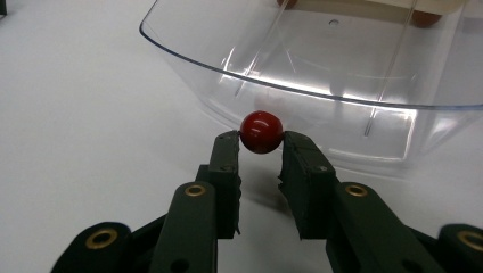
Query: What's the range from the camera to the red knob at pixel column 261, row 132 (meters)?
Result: 0.093 m
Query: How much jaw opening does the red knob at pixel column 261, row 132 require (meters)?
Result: 0.016 m
